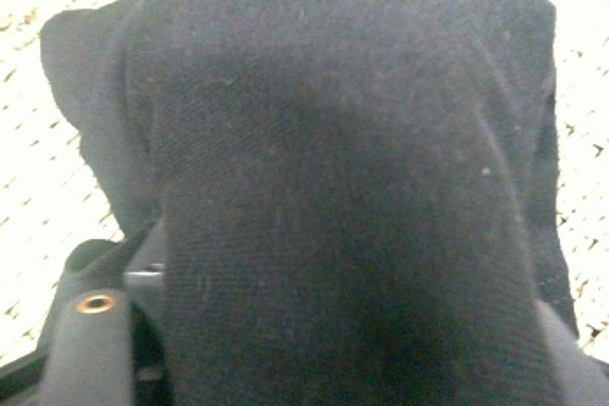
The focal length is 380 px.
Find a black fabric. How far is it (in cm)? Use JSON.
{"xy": [383, 187], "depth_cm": 5.6}
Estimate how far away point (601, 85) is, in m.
0.131
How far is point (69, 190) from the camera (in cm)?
12.7
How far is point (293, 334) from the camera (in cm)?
5.6
